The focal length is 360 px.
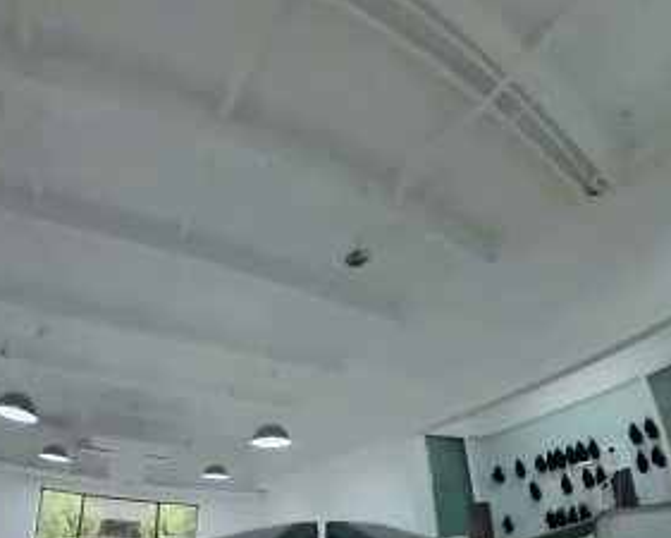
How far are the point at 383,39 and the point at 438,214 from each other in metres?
1.610

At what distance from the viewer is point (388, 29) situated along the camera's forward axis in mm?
1920

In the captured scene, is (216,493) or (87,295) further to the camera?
(216,493)

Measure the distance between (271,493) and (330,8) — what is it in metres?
7.670

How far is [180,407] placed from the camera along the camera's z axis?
5645 millimetres

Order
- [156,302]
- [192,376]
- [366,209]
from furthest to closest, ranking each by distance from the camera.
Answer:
[192,376] > [156,302] > [366,209]

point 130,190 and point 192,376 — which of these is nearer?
point 130,190

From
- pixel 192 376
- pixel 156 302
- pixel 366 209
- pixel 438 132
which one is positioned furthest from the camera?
pixel 192 376

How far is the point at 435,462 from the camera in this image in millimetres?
4335

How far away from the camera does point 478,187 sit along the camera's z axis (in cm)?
311.9

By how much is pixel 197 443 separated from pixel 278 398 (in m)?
2.263

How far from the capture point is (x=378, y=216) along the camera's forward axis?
11.117 ft

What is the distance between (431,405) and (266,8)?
3898 mm

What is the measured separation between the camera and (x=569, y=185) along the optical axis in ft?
9.175

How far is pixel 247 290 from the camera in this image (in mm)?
4055

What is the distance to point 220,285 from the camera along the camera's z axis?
394.7 cm

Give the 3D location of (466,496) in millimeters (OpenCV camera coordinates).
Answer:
(1902, 3105, 4272)

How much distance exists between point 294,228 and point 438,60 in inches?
75.20

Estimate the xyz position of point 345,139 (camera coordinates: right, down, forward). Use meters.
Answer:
(0.077, -0.989, 2.758)

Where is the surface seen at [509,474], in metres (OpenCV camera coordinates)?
(2.592, 2.878, 4.418)

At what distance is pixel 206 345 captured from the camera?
4.522 metres

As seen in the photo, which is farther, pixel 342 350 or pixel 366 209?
pixel 342 350

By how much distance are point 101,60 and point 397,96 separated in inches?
79.26
